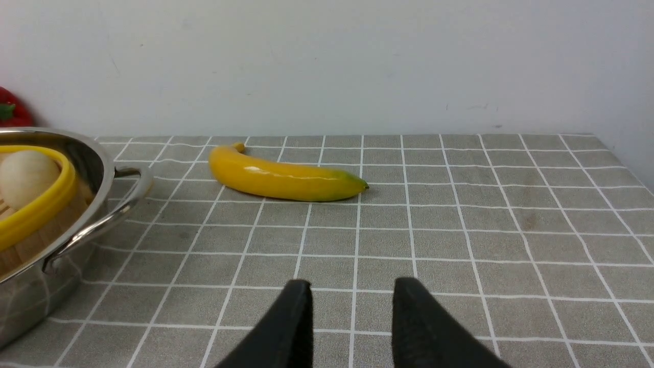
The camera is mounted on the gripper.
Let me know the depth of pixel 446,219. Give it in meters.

I'd estimate 0.433 meters.

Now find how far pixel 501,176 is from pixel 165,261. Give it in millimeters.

Straight line: 344 millimeters.

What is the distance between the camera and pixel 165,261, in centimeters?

Maybe 39.7 centimeters.

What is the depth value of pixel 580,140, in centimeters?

About 55.3 centimeters from the camera.

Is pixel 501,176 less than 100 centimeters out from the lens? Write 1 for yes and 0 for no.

1

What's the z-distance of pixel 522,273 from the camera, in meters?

Its depth is about 0.364 meters.

